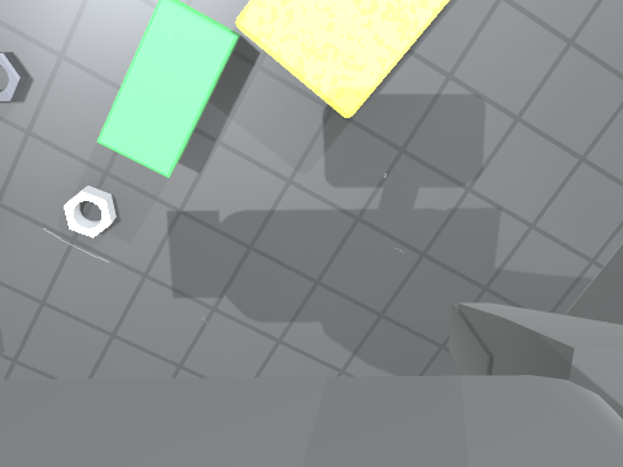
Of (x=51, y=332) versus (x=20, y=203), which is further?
(x=51, y=332)

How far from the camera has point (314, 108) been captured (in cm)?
26.2

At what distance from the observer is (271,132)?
0.264 meters

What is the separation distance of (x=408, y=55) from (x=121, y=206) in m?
0.145

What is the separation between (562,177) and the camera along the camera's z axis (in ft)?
0.927

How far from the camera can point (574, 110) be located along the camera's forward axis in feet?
0.894

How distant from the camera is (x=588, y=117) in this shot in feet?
0.899

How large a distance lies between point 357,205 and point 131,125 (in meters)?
0.112

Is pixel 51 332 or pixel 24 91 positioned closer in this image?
pixel 24 91

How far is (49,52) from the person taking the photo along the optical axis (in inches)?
9.60

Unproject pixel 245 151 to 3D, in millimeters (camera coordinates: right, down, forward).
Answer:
(-30, -37, 265)

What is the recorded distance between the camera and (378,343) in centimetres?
30.4

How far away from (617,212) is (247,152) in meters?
0.178

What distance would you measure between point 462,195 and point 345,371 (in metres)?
0.108

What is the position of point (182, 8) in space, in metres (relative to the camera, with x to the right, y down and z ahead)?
(-0.045, -0.079, 0.205)

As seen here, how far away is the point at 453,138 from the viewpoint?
0.891 ft
